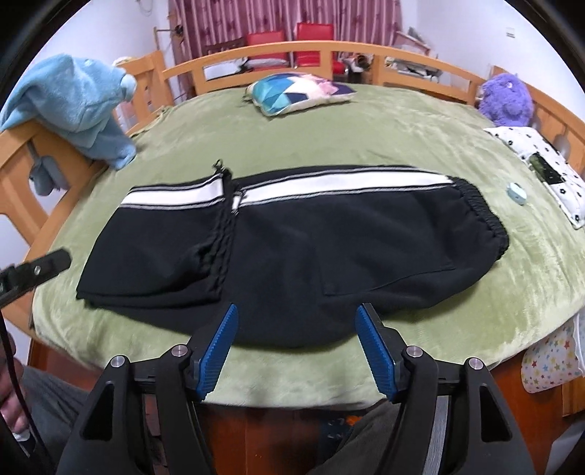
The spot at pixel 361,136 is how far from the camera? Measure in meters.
0.506 meters.
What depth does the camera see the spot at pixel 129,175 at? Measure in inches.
19.2 inches.
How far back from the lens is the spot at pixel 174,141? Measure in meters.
0.591 meters.
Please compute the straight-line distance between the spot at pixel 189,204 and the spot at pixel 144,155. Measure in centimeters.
46.9 centimeters.
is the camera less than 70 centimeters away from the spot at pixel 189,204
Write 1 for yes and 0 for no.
1
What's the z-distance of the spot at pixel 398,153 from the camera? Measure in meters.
0.452 meters.
